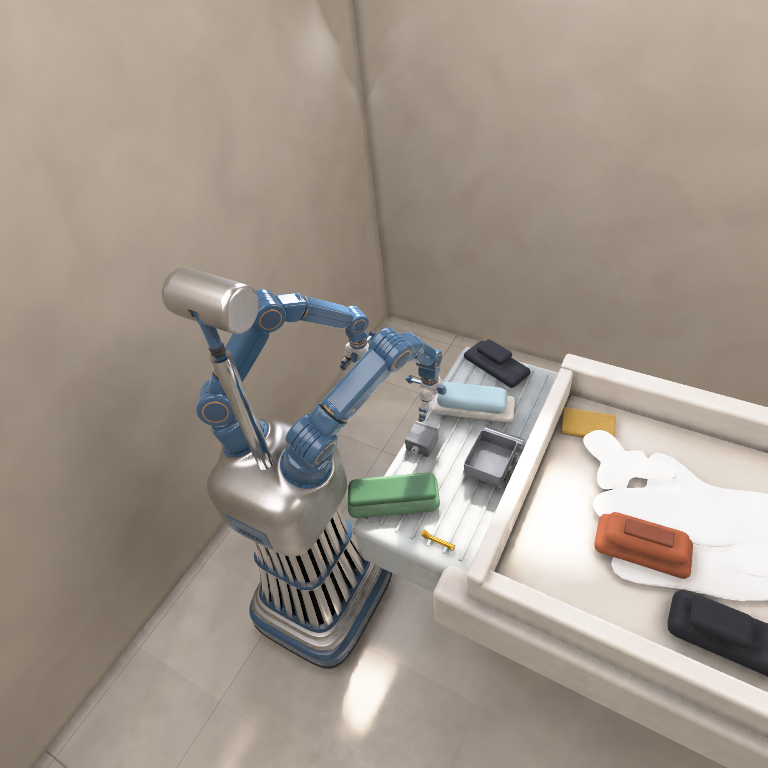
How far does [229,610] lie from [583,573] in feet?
5.224

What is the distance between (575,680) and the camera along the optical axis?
1558mm

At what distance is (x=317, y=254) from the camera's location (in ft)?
9.232

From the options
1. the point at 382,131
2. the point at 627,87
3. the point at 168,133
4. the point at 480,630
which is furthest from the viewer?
the point at 382,131

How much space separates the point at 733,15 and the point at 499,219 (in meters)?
1.202

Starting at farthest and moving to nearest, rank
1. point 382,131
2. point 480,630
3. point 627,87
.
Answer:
1. point 382,131
2. point 627,87
3. point 480,630

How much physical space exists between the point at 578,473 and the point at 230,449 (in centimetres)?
112.4

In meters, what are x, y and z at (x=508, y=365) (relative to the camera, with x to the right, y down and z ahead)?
(0.485, -0.072, 2.196)

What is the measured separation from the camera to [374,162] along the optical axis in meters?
2.993

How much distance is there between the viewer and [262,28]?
2064 mm

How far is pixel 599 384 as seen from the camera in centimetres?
199.7

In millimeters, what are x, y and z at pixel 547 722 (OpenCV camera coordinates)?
(605, 1253, 2085)

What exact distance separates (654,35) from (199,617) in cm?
293.8

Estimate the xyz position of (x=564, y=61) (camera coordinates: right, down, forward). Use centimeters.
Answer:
(71.6, -127.9, 223.4)

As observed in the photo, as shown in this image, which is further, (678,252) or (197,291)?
(678,252)

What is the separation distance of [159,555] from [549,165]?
95.92 inches

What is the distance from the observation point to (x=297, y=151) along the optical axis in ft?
8.017

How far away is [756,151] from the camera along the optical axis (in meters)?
2.128

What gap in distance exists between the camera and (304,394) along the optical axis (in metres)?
3.105

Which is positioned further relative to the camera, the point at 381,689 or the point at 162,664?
the point at 162,664

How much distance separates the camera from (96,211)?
1699mm

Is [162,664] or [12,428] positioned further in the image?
[162,664]

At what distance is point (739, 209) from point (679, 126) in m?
0.428
